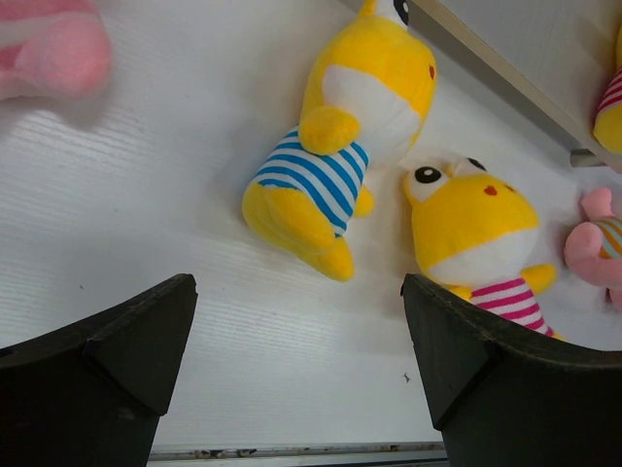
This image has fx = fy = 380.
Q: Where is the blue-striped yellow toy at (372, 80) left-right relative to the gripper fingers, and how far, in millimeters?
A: right 42 mm
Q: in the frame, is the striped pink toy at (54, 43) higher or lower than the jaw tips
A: higher
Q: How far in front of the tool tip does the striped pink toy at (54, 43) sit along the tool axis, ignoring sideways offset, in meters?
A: 0.091 m
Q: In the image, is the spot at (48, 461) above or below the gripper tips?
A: below
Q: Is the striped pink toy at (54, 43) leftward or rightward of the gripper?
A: left
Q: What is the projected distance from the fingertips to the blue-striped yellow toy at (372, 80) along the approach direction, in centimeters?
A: 14.0 cm
